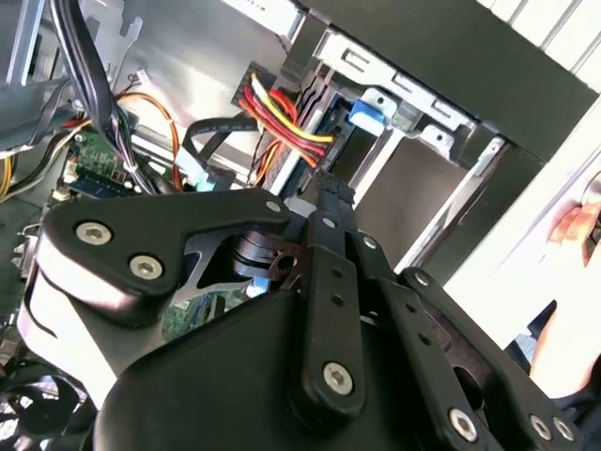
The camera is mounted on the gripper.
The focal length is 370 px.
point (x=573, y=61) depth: 32.1 cm
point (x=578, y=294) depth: 40.5 cm
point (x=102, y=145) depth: 31.2 cm
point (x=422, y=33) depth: 14.7 cm
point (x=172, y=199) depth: 9.3 cm
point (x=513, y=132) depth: 16.7 cm
